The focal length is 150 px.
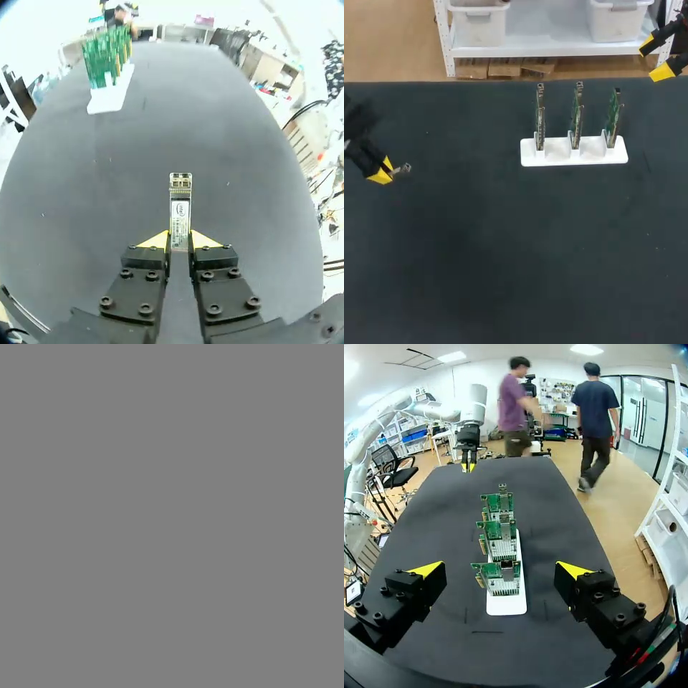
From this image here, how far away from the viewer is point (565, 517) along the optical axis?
44.5 cm

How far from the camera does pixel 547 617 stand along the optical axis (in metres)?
0.245

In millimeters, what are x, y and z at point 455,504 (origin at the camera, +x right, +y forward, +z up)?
(-220, 520, 42)

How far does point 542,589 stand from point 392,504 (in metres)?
2.552

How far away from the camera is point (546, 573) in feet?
1.046

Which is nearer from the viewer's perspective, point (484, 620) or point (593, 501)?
point (484, 620)

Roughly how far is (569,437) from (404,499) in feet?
13.310

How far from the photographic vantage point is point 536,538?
39.6 centimetres

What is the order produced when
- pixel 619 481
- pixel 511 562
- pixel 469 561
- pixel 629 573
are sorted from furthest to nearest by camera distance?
pixel 619 481, pixel 629 573, pixel 469 561, pixel 511 562

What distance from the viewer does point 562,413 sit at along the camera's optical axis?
3323mm

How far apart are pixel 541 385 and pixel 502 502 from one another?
14.046 feet

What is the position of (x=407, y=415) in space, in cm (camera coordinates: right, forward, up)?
(-47.1, 42.5, 44.5)

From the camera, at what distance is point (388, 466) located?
143.6cm

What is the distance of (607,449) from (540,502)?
4.459 feet

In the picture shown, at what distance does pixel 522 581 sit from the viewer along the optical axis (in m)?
0.299

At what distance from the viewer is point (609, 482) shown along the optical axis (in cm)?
193.5

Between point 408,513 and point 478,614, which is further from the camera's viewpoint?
point 408,513

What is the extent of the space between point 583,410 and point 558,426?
2606mm

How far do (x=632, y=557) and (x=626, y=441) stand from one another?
11.545ft

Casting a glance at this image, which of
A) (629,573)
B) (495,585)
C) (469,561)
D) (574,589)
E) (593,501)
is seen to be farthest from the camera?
(593,501)

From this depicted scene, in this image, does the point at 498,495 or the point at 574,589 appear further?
the point at 498,495

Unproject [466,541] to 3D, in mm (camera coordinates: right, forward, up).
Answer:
(-133, 395, -70)

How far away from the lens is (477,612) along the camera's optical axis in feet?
0.837
